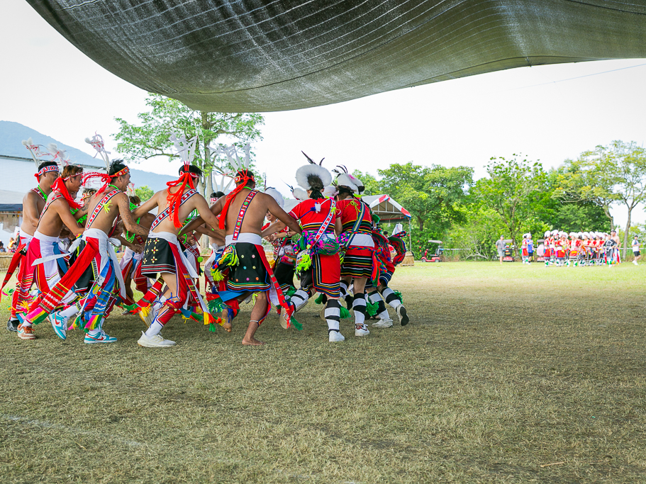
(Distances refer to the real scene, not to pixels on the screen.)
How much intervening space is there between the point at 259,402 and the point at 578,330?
13.3 feet

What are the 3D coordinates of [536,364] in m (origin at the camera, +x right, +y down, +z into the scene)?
(1.63, 0.94, 3.94)

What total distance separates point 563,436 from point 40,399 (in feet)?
9.29

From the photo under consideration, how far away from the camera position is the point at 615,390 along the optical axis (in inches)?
127

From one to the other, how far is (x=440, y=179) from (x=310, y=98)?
89.9 feet

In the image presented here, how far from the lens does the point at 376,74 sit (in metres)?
7.47

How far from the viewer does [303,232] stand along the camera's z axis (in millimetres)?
5221

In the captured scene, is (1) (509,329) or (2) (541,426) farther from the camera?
(1) (509,329)

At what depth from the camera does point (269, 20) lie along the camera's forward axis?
570cm

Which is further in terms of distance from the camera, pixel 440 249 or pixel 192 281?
pixel 440 249

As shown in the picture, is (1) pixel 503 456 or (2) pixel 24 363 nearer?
(1) pixel 503 456

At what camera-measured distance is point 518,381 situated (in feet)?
11.3

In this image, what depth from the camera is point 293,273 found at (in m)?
6.21

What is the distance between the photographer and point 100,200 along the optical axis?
16.1ft

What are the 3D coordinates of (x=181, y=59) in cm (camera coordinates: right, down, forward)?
(-180, -232, 652)

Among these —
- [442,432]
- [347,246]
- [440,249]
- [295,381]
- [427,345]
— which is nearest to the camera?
[442,432]

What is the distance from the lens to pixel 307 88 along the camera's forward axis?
7810mm

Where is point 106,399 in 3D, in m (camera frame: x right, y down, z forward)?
(-1.26, 0.92, 2.98)

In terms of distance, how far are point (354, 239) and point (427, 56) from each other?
3013 millimetres

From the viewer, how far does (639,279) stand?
1311cm

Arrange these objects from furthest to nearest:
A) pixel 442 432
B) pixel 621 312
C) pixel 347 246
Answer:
pixel 621 312 > pixel 347 246 > pixel 442 432

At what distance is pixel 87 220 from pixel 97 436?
300 centimetres

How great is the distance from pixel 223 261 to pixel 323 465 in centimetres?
292
